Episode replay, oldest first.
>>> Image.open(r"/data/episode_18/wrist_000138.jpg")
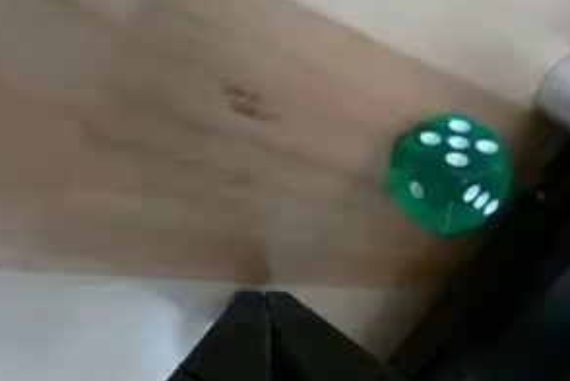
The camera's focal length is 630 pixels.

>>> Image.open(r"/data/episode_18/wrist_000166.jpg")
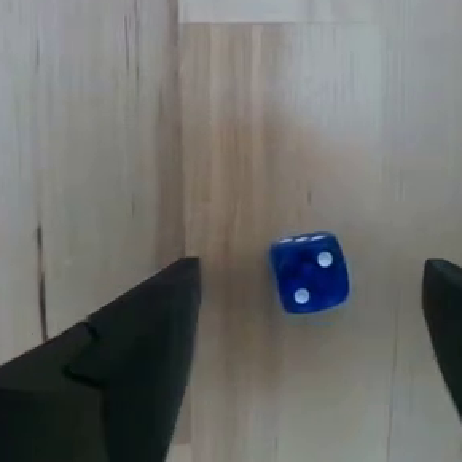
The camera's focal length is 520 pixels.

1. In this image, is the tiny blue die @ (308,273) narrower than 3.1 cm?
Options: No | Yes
Yes
